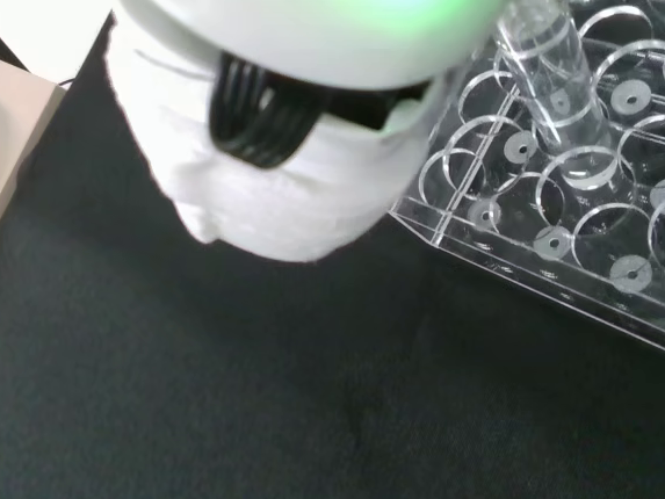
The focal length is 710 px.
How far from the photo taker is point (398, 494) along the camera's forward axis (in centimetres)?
22.2

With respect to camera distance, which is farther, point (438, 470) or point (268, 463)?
point (268, 463)

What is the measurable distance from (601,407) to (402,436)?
6.2cm

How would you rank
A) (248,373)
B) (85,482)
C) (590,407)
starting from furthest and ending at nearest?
1. (85,482)
2. (248,373)
3. (590,407)

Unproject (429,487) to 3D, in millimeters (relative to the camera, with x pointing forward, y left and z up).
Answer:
(218, -30, -73)

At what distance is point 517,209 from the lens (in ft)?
0.736

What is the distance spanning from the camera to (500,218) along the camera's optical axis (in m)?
0.226

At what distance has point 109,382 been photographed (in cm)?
29.8

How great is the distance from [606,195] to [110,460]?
21.1cm

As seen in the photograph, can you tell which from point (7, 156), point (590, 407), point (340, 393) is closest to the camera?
point (590, 407)

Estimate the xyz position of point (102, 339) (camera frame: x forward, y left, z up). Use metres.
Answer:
(0.307, 0.099, -0.039)

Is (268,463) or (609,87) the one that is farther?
(268,463)

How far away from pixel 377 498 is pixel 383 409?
0.091 feet

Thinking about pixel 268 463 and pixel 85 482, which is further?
pixel 85 482

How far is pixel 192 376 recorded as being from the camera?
0.908 feet

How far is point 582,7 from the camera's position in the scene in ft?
0.761

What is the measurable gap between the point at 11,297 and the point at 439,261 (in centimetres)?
22.0

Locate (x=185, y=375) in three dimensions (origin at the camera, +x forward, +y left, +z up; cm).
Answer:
(27.9, 5.8, -4.9)

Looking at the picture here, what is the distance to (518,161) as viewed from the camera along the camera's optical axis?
0.227m

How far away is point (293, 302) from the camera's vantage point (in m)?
0.263

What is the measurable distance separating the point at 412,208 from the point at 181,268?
0.351ft

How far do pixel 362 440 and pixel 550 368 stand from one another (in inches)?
2.59

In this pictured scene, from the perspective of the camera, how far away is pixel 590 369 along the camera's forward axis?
20.4cm
